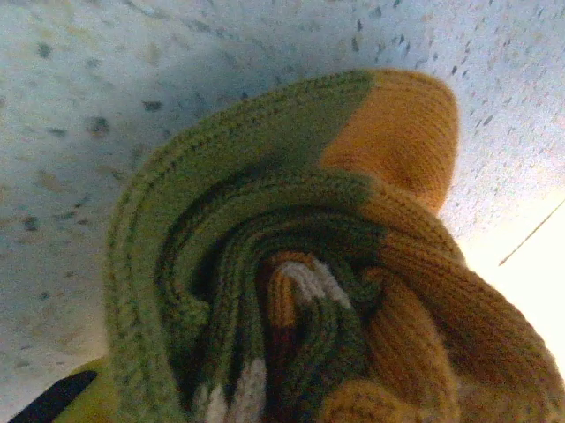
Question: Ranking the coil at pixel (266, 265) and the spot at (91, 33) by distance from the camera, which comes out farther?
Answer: The coil at pixel (266, 265)

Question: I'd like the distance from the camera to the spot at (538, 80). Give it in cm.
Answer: 13.8 cm

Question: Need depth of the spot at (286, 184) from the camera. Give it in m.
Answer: 0.065 m

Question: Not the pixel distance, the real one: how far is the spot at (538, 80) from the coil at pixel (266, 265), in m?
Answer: 0.143 m

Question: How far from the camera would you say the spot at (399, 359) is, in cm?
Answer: 6.5 cm

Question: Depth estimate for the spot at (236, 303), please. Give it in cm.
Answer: 6.1 cm

